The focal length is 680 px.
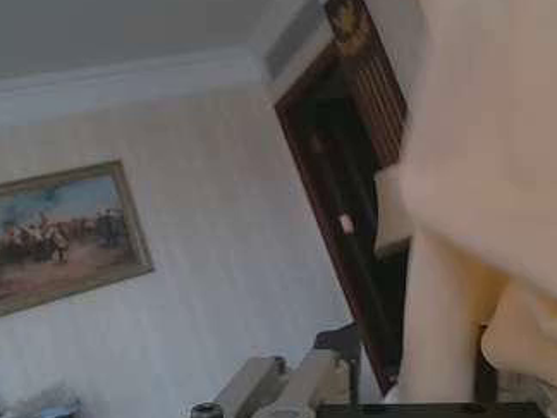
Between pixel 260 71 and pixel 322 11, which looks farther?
pixel 260 71

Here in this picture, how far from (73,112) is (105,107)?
168mm

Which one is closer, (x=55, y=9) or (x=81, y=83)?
(x=55, y=9)

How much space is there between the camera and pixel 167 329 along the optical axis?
11.667 ft

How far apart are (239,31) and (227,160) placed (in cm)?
74.3

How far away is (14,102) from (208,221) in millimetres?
1139

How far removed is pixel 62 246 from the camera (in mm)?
3491

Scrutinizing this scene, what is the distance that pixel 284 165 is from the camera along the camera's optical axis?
4053mm

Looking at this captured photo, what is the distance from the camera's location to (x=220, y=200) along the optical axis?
151.58 inches

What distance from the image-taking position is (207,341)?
3607 mm

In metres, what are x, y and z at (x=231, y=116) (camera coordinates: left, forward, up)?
(0.266, 4.020, 0.543)

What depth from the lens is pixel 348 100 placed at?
3.87m

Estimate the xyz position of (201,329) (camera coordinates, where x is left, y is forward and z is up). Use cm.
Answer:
(38.4, 361.3, -62.2)

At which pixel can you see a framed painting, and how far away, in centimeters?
(48, 233), 348.7 centimeters

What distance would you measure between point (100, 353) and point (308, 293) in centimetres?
113.8

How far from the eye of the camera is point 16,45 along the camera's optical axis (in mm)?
3262

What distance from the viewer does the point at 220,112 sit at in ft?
13.13
